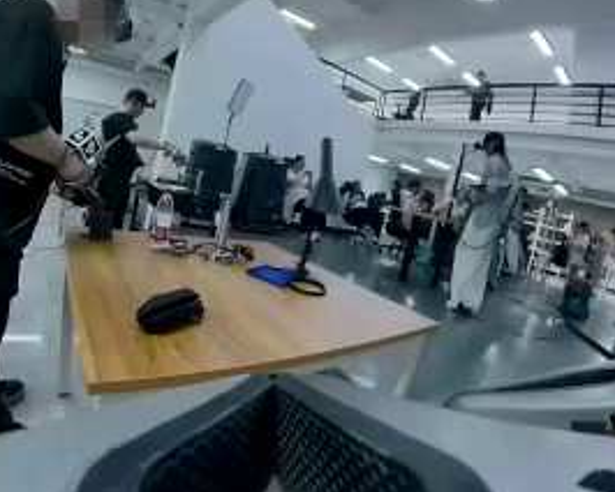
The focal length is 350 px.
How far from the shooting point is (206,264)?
1180 mm

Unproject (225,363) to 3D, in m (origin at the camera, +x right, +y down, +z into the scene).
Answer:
(-0.146, 0.219, 0.619)

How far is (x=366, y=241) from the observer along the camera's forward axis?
561.2cm

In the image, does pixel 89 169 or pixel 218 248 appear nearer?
pixel 89 169

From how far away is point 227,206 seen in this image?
1.280m

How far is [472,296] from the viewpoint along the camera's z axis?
10.801ft

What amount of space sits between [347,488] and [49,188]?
1.110 metres

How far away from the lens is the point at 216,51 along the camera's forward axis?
3.628 metres

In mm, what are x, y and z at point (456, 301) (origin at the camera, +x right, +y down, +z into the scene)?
(1465, 560, 3363)

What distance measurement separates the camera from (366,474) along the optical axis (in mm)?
71

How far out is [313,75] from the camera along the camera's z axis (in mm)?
4784

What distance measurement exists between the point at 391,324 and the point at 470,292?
2644 millimetres

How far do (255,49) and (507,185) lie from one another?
335.5cm

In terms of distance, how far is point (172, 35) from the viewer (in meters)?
4.004

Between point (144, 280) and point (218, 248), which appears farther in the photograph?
point (218, 248)

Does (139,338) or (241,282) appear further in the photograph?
(241,282)

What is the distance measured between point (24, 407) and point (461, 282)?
3456mm

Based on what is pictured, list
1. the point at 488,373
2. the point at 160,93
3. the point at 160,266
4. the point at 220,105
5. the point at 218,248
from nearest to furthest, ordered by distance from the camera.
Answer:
the point at 160,266 < the point at 218,248 < the point at 488,373 < the point at 220,105 < the point at 160,93

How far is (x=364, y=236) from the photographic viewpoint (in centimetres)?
561.5

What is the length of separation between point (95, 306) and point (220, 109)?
369.1cm

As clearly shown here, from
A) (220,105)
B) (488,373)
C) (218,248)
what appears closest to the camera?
(218,248)

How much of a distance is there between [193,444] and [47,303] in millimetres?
2428

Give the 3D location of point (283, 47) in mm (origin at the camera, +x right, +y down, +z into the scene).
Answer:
(-291, -2725, 4316)
